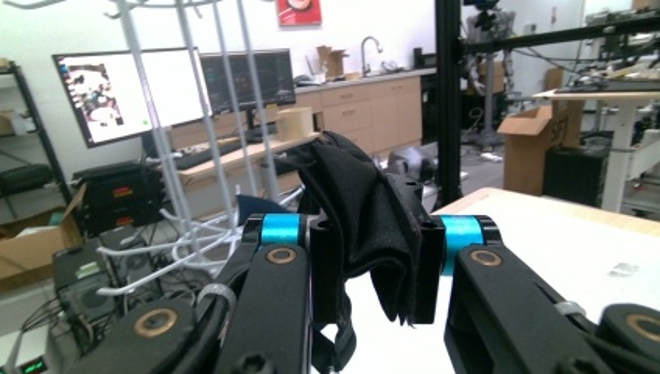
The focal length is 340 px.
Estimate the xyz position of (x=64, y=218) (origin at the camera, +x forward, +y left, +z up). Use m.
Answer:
(2.051, 1.627, -0.198)

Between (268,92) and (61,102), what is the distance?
64.56 inches

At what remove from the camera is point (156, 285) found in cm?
160.4

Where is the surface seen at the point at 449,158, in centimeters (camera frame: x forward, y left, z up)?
(157.4, -55.4, 13.3)

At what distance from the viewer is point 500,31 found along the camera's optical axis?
132.2 centimetres

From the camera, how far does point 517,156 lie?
2239mm

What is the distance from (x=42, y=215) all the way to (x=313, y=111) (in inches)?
81.21

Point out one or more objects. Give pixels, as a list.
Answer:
- bunched black cloth [366,211]

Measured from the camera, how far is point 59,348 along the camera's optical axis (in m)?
1.358

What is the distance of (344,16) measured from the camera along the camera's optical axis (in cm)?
348.5

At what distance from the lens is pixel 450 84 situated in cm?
147.7

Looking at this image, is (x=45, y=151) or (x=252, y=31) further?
(x=252, y=31)

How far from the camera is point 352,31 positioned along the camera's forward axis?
3.560m

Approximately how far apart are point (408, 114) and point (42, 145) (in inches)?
123.87

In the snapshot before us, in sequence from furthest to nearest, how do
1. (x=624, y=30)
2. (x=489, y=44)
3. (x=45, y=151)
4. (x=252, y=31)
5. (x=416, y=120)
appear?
(x=416, y=120), (x=252, y=31), (x=45, y=151), (x=489, y=44), (x=624, y=30)

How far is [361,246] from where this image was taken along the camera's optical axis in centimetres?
9.1

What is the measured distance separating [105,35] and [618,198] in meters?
3.534

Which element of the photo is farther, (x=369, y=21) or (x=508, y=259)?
(x=369, y=21)
